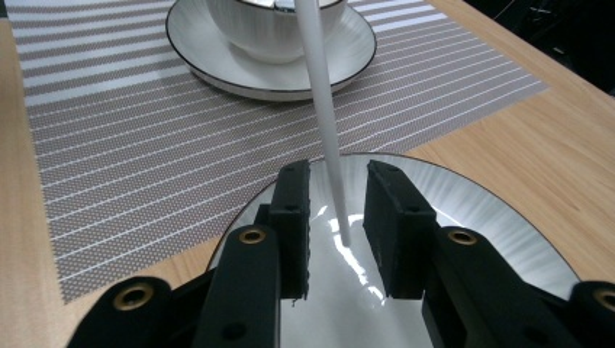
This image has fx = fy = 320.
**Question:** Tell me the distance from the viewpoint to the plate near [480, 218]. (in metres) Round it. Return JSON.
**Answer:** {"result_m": 0.18}

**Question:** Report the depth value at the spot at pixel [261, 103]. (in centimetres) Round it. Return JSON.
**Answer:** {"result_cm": 26}

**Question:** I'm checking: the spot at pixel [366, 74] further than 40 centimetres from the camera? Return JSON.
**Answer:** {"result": false}

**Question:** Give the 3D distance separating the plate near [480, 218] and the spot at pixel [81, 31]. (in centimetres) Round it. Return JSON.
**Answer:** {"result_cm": 35}

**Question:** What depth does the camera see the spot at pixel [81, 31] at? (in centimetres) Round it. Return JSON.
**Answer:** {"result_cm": 28}

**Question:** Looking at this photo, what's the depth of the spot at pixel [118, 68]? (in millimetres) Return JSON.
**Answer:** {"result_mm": 257}

